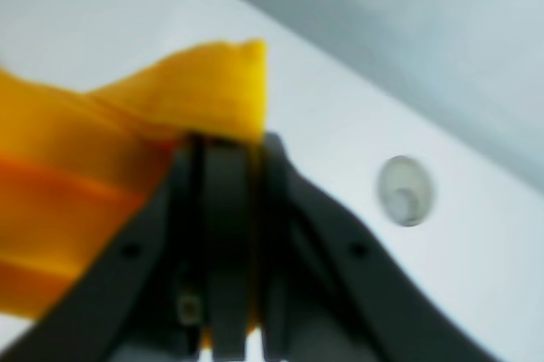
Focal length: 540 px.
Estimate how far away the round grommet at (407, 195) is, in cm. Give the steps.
Physical span ≈ 7.2 cm
Endpoints: (394, 156), (417, 225)
Apparent span = √((417 − 394)² + (225 − 156)²) = 73 px
Distance from the camera = focal length × physical span ÷ apparent span = 540 × 7.2 ÷ 73 = 53.3 cm
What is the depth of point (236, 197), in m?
0.10
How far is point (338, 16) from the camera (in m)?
0.54
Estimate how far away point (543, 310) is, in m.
0.59
